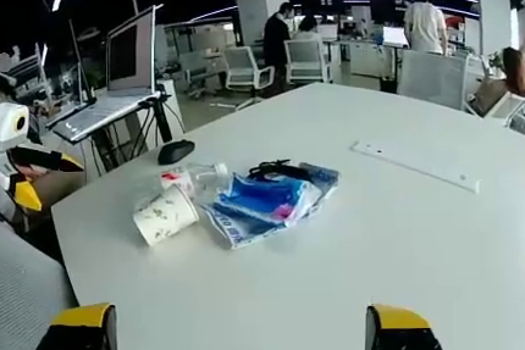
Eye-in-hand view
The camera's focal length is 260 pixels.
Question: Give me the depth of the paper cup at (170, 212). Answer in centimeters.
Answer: Around 34.5 cm.

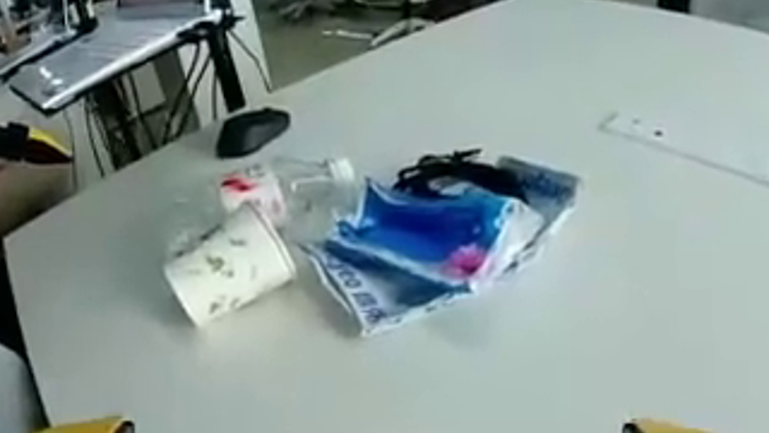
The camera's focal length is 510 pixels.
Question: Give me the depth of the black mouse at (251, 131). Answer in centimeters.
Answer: Around 57.8 cm.

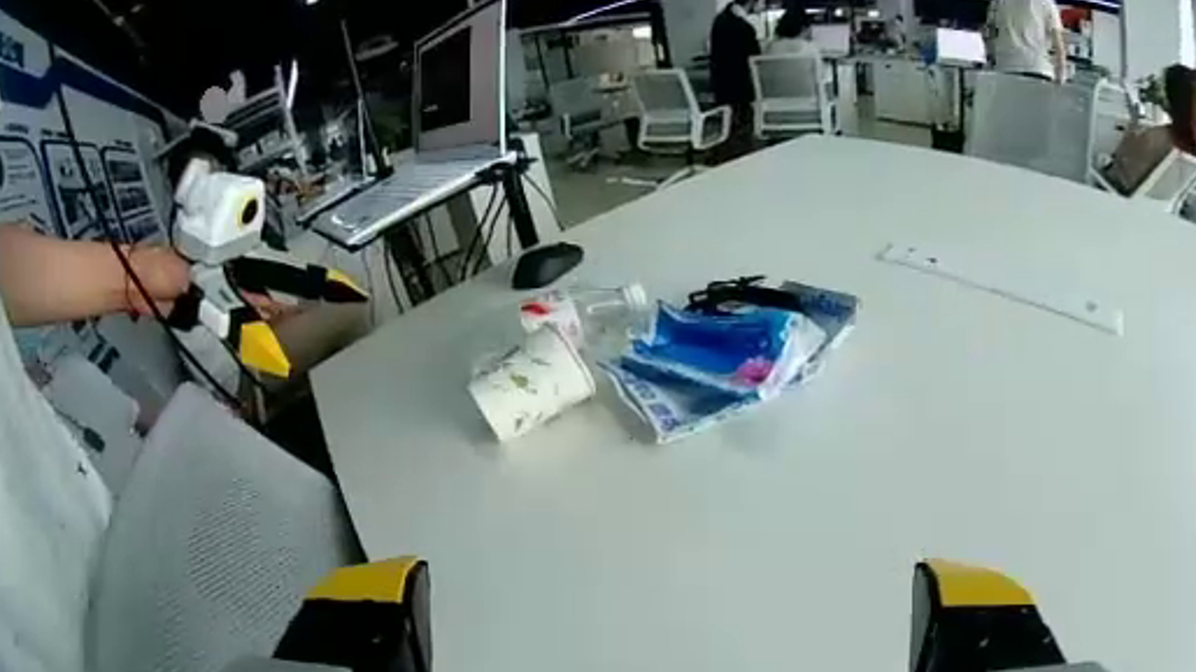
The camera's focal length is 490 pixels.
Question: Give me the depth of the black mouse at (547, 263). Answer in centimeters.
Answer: Around 58.7 cm.

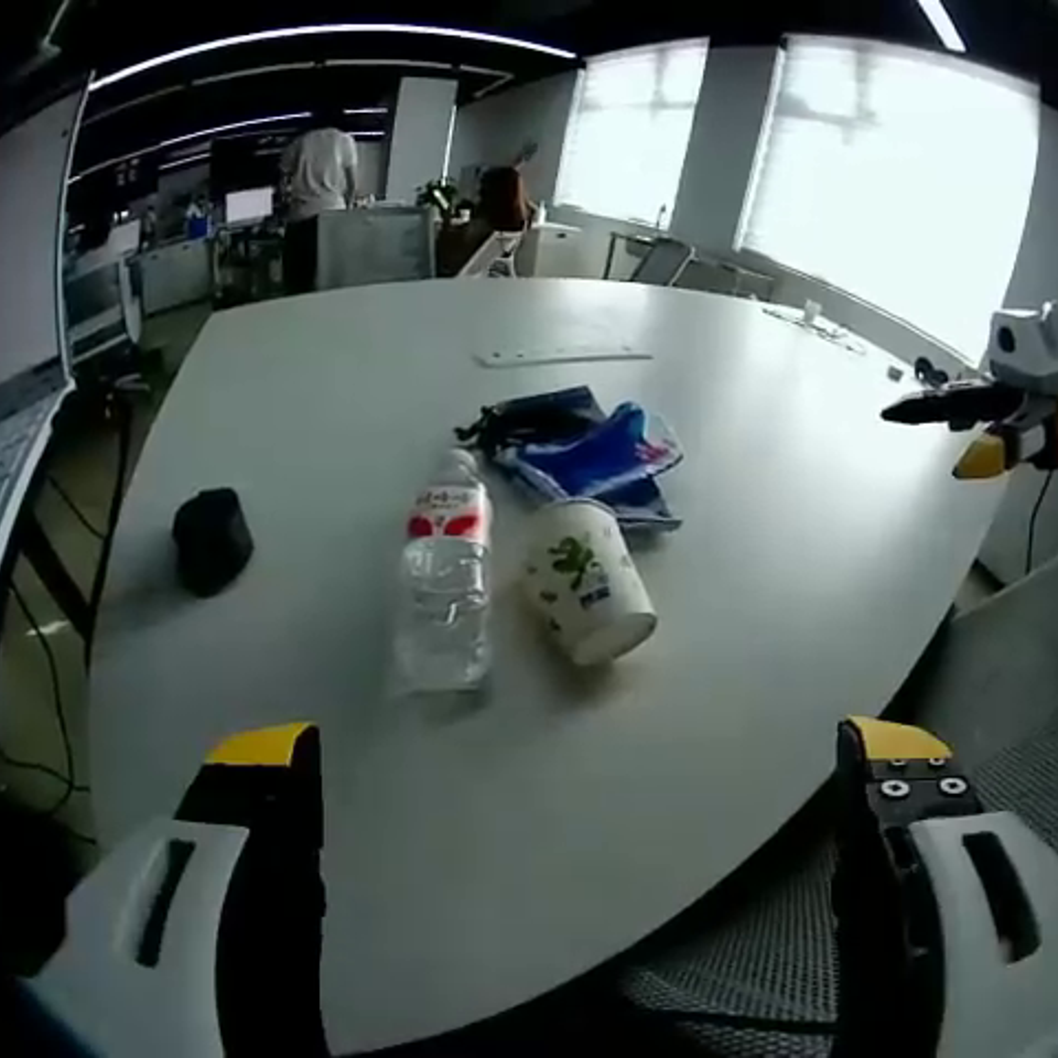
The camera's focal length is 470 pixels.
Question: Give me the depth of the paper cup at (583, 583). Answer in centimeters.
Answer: Around 24.3 cm.

